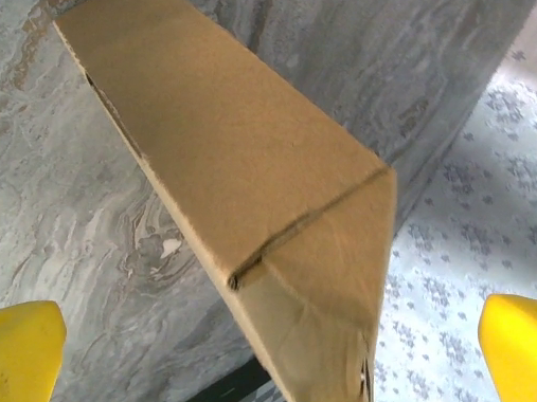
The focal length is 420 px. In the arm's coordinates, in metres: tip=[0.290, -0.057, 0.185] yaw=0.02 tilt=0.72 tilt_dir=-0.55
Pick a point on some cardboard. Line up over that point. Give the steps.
Cardboard: pixel (276, 198)
Where the gripper would land: (225, 263)
Offset right in the picture ≈ 0.020 m
Offset up in the picture ≈ 0.006 m
Picture right, in the arm's axes = (cos(yaw), sin(yaw)) = (cos(0.02), sin(0.02)) = (1.000, 0.020)
Picture up, in the arm's axes = (-sin(yaw), cos(yaw)) = (-0.020, 1.000)
Move = offset right × picture right + offset up × picture up = 0.020 × (1.000, 0.020) + 0.006 × (-0.020, 1.000) = (0.020, 0.006) m
Goal = tip + move = (0.290, -0.057) + (0.020, 0.006) = (0.310, -0.051) m
Length of the move = √(0.020² + 0.006²) = 0.021 m
Lined up already (within 0.02 m)? 0.021 ≥ 0.02, so no
